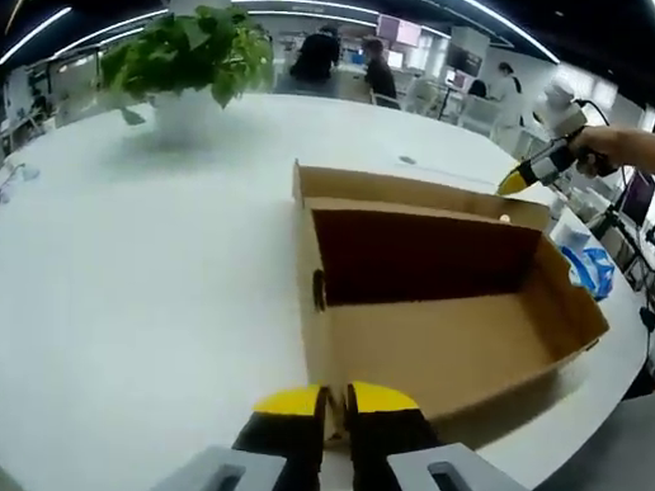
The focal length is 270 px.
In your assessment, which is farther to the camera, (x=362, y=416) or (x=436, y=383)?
(x=436, y=383)

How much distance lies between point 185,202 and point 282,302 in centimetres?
21.3

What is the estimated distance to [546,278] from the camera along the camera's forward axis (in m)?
0.24

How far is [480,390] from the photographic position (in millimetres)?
183

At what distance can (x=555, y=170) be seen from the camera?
0.24 m

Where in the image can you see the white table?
(99, 282)

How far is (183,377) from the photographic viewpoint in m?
0.17

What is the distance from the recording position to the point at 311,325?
15.9 centimetres

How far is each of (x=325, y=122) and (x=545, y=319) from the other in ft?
2.18

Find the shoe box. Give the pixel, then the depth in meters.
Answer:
[443, 301], 0.260 meters

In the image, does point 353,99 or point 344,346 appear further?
point 353,99

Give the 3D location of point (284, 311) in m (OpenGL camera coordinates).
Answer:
(-0.038, -0.058, -0.230)

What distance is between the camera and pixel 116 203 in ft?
1.02

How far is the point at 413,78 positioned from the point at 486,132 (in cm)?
114.6

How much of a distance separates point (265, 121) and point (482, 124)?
3.09 metres

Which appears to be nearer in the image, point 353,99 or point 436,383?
point 436,383

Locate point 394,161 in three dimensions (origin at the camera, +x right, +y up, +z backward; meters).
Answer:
(0.137, 0.177, -0.531)

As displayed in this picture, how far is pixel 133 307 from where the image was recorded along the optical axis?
0.662 ft

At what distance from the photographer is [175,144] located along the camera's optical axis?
467mm
